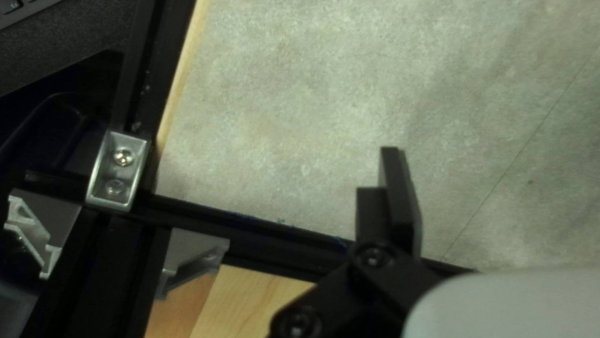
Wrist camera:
distance from the point at 173,32 to the black frame rail seen at 263,228: 108mm.
measured distance the point at 179,283 to the point at 404,134: 126mm.
the black frame rail seen at 263,228 distance to camera: 265mm.
farther target (the point at 49,169, the point at 495,7): The point at 49,169.
far object the point at 404,134 vs the point at 173,32: The point at 404,134.
the point at 299,103 depth value: 230mm.
the point at 417,229 depth (from camera): 113mm.
the point at 179,283 depth value: 233mm.
